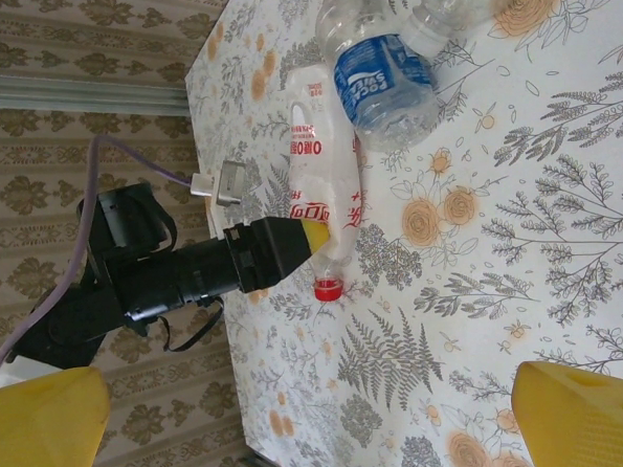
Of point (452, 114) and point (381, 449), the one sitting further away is point (381, 449).
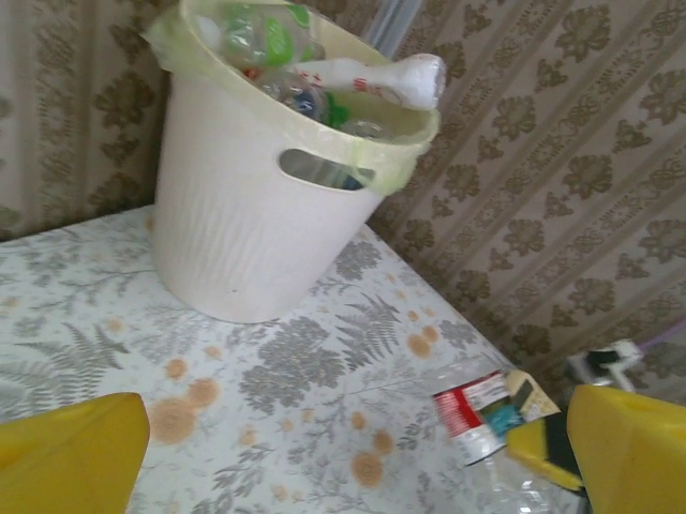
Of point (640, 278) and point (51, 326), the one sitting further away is point (640, 278).
